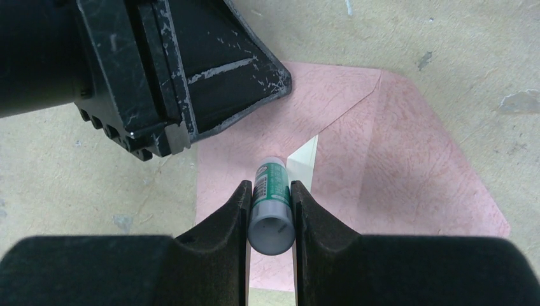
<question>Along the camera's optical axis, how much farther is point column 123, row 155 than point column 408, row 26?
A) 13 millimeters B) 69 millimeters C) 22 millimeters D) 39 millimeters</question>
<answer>D) 39 millimeters</answer>
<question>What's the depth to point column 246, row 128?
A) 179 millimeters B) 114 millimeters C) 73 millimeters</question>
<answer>A) 179 millimeters</answer>
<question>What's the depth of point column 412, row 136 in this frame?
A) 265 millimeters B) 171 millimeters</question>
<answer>B) 171 millimeters</answer>
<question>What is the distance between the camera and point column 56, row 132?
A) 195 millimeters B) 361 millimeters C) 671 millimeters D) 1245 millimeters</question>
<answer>A) 195 millimeters</answer>
